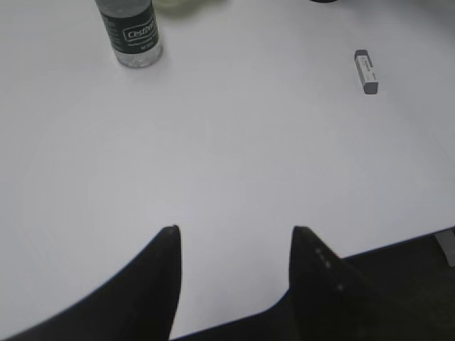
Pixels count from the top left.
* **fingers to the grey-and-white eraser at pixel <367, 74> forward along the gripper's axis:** 34 centimetres
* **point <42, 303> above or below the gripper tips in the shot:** below
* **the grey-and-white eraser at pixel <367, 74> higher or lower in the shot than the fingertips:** higher
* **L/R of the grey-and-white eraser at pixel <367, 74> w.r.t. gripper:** right
